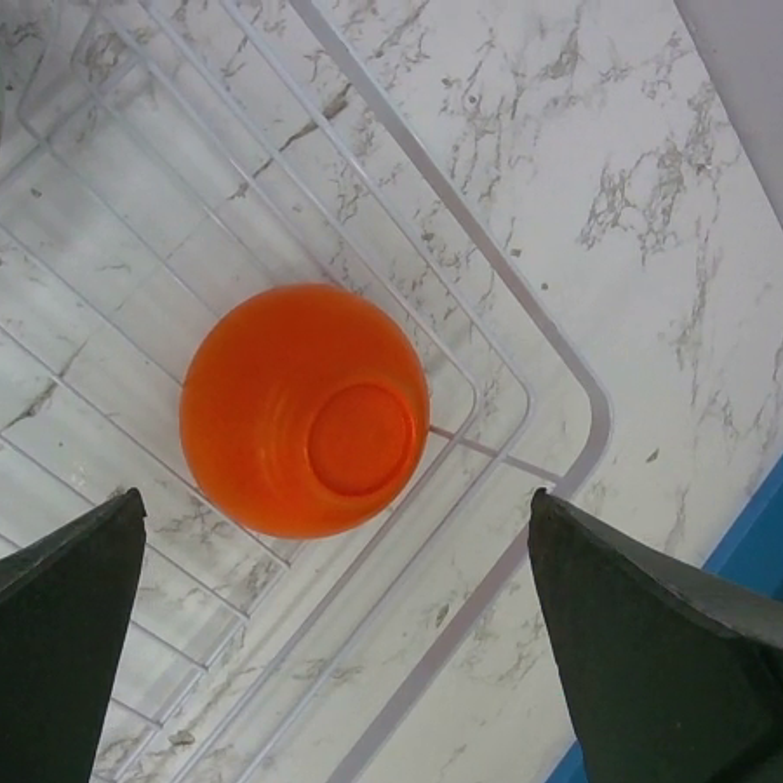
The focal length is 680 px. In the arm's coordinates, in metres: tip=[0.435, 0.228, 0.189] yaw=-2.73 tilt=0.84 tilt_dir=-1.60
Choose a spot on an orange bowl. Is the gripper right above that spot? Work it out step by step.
Orange bowl: at (305, 387)
Where the gripper would land: (193, 434)
Gap right in the picture ≈ 0.033 m
Gap up in the picture ≈ 0.020 m
Picture right, in the arm's axes = (cos(yaw), sin(yaw)) = (cos(-2.73), sin(-2.73)) = (-0.916, -0.400)
Picture up, in the arm's axes = (-sin(yaw), cos(yaw)) = (0.400, -0.916)
Move = gap right * picture right + gap up * picture up = 0.033 * (-0.916, -0.400) + 0.020 * (0.400, -0.916) = (-0.022, -0.032) m
Target = tip + move = (0.435, 0.228) + (-0.022, -0.032) = (0.413, 0.196) m
Length of the move = sqrt((-0.022)^2 + (-0.032)^2) = 0.039 m
Lined up (within 0.02 m)? 0.039 >= 0.02, so no
